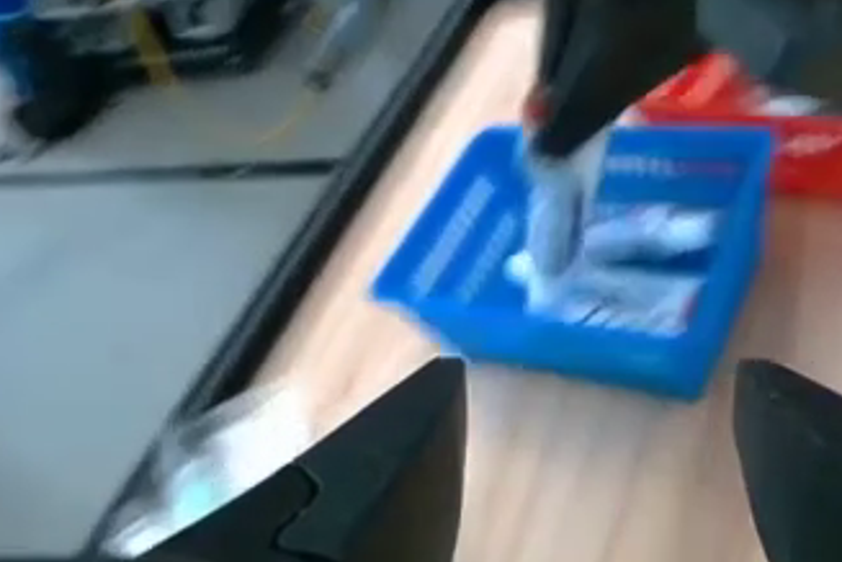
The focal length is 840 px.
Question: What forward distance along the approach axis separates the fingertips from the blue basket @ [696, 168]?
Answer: 26.5 cm more.

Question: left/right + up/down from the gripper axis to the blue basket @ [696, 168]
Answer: It's 6.3 cm right and 3.4 cm down in the gripper's frame.

